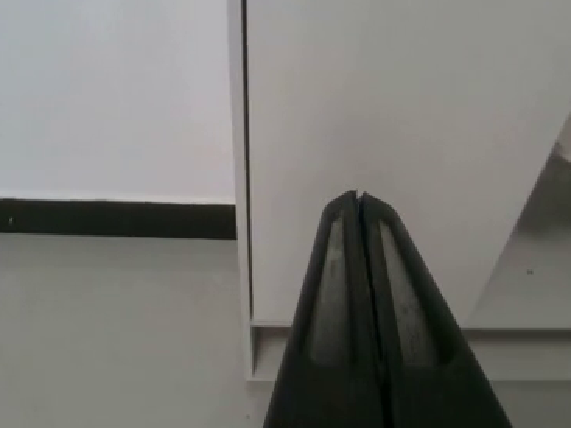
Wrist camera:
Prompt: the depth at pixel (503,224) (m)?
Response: ~0.345 meters

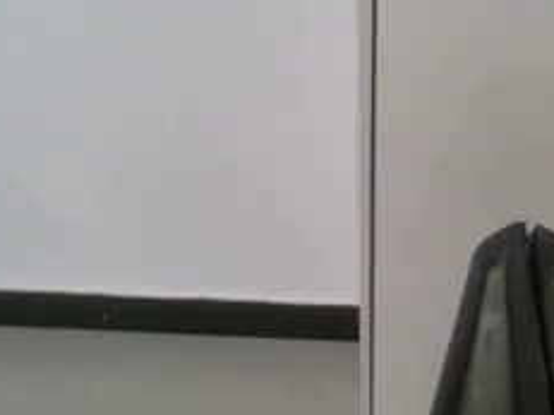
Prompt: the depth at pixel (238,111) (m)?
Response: ~0.722 meters

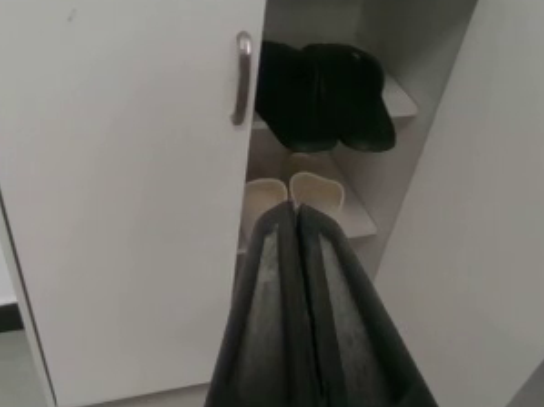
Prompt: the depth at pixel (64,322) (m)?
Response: ~0.523 meters

